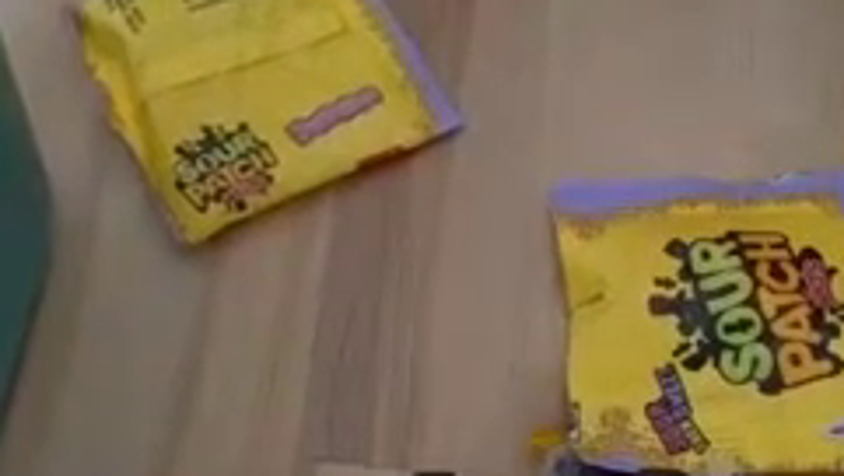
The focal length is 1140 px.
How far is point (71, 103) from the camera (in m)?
0.28
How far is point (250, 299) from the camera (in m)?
0.25
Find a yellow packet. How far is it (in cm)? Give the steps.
Pixel: (253, 57)
Endpoints: (116, 131), (386, 14)
Size in pixels = √((386 - 116)² + (131 - 14)²) = 294 px
Actual size ≈ 7.2 cm
Distance from the camera = focal length × actual size / size in pixels = 1140 × 7.2 / 294 = 27.9 cm
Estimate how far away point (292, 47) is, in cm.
27.5
